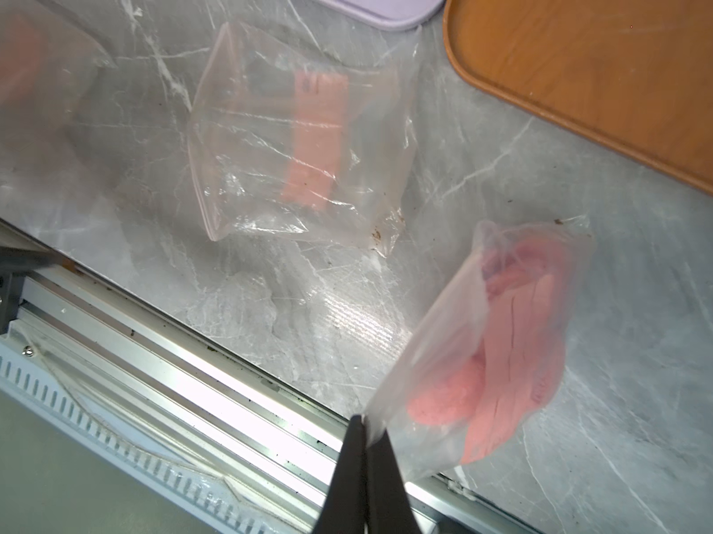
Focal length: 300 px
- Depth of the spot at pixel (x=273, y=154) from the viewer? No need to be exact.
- Around 9 in.
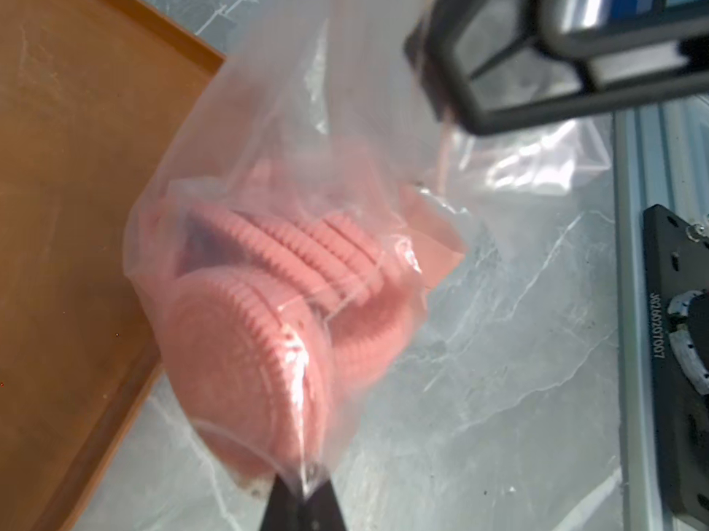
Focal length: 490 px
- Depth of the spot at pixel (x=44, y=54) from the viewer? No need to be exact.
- Around 8 in.
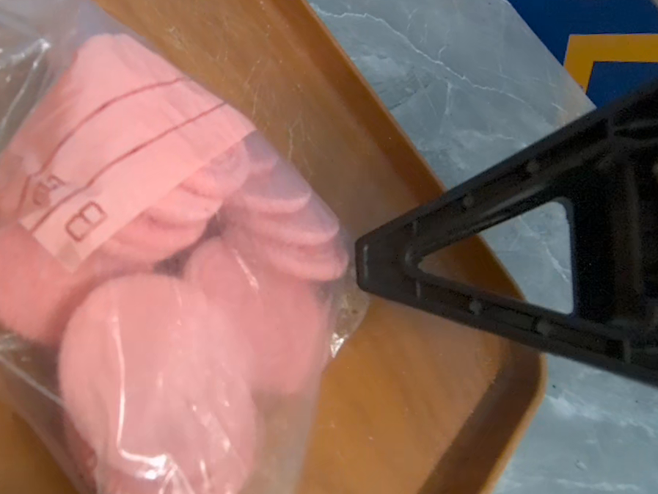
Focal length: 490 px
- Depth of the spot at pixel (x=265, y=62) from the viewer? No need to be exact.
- Around 9 in.
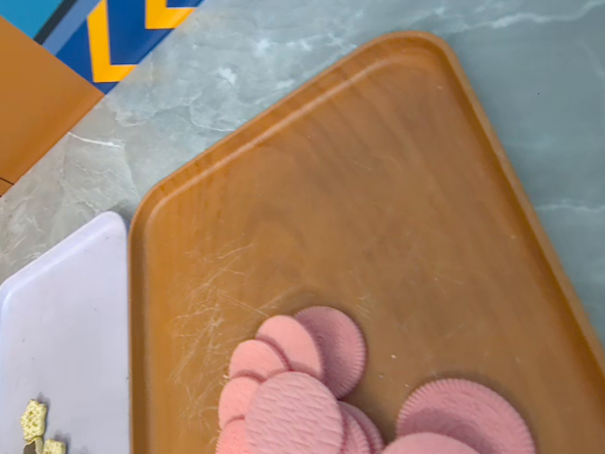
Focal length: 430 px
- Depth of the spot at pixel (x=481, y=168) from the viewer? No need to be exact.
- Around 9 in.
